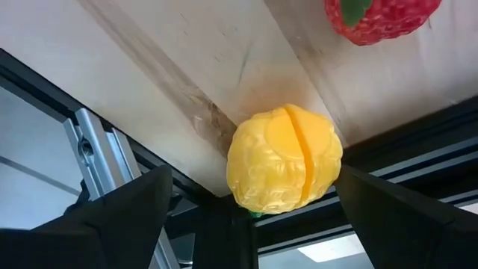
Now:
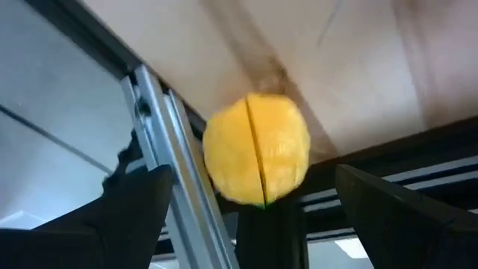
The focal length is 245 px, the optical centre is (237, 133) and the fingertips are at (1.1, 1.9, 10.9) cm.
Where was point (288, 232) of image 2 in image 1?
[238, 249]
